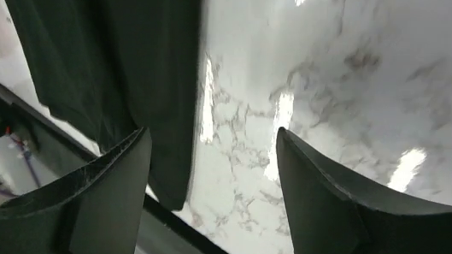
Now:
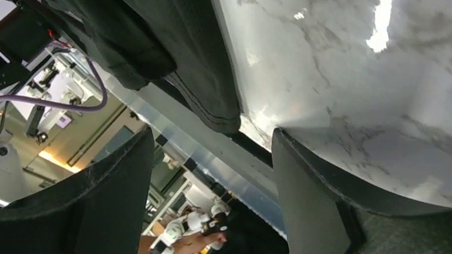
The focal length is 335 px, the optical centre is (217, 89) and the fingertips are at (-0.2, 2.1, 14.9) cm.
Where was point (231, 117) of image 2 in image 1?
[175, 197]
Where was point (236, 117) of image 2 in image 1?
[180, 200]
